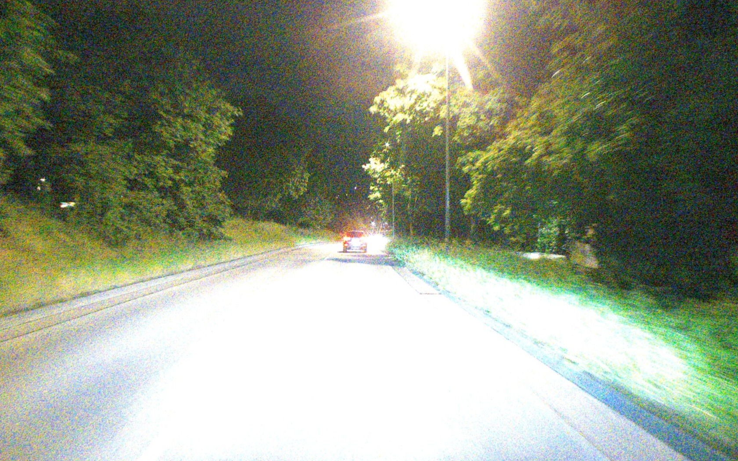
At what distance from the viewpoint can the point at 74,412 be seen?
19.0 ft

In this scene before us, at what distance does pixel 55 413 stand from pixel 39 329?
515cm

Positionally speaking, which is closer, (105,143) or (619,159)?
(619,159)

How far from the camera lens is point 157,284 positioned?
61.9 ft

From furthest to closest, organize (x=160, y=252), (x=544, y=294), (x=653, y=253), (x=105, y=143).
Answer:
(x=105, y=143) > (x=160, y=252) > (x=653, y=253) > (x=544, y=294)

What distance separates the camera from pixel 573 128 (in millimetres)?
11105

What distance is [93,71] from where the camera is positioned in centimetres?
2208

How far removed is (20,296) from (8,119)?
151 inches

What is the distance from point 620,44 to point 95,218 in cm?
1741

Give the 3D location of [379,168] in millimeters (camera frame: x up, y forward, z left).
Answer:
(4563, 54404, -800)

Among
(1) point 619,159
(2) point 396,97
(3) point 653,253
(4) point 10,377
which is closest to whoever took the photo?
(4) point 10,377

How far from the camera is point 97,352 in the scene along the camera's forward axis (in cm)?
855

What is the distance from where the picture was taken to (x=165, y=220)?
28.1m

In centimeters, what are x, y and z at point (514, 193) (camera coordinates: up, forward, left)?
(66, 1331, -274)

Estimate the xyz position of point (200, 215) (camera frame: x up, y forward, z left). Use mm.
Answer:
(583, 28896, 6908)

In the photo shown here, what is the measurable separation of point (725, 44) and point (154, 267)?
15669 mm

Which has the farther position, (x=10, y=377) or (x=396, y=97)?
(x=396, y=97)

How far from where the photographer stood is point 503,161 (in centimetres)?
1362

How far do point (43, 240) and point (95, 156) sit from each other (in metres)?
4.11

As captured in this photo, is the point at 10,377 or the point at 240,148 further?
the point at 240,148

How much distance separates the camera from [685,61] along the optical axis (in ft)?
25.8

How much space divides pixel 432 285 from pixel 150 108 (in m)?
12.9

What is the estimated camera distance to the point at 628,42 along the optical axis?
896cm
